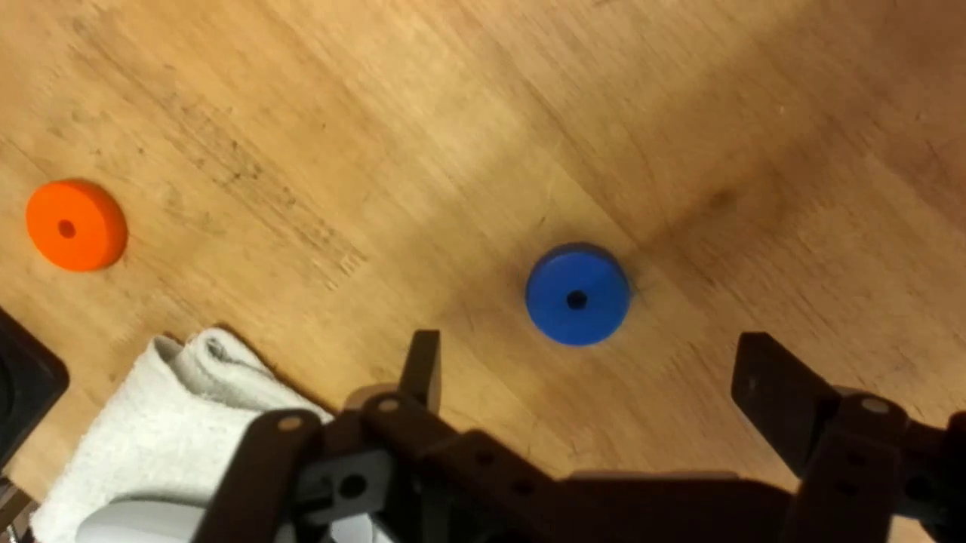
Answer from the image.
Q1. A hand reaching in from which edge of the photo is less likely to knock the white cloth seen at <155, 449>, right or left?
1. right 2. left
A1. 1. right

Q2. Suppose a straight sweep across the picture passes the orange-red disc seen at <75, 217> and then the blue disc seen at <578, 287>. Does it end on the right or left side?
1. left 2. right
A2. 2. right

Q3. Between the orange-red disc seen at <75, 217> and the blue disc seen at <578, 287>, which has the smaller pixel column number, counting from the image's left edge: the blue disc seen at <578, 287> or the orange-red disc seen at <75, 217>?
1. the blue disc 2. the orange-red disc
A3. 2. the orange-red disc

